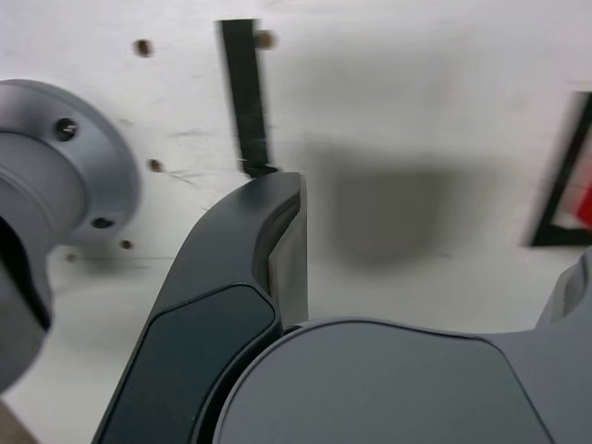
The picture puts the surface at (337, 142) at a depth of 21.4 centimeters.
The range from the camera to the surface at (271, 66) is 19.0 centimeters.
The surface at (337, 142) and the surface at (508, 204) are 12.4 centimeters apart.
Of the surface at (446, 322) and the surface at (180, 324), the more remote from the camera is the surface at (446, 322).
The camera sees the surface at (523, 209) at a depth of 24.0 centimeters.
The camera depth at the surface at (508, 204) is 23.8 centimeters.
